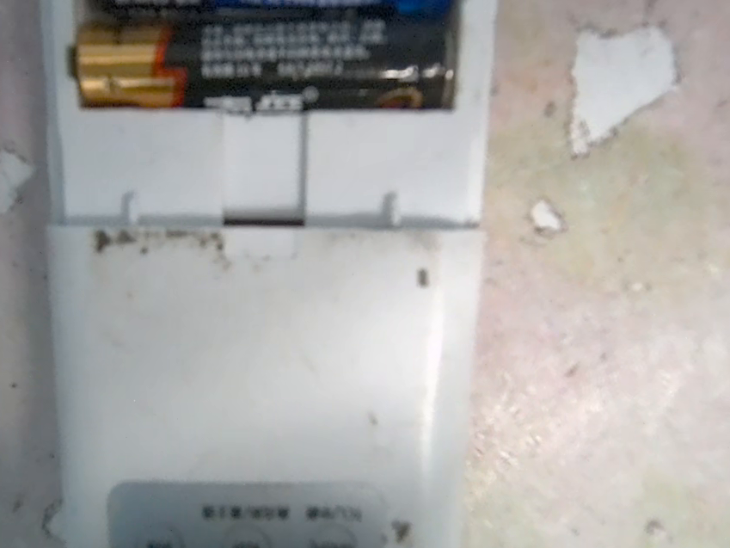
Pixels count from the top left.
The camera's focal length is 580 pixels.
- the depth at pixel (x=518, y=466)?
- About 9.4 cm
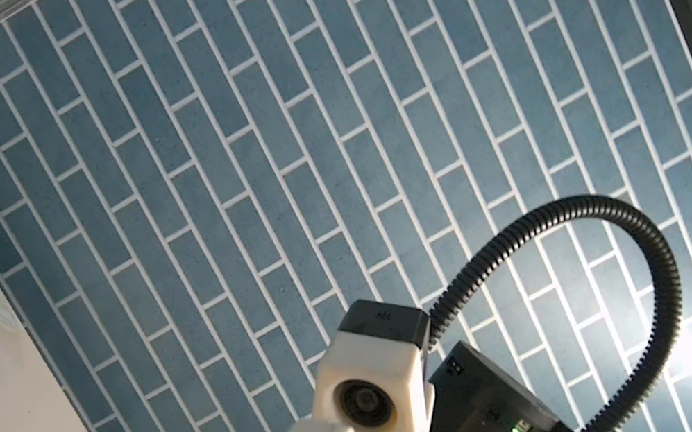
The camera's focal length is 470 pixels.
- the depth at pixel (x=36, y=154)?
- About 51.5 cm
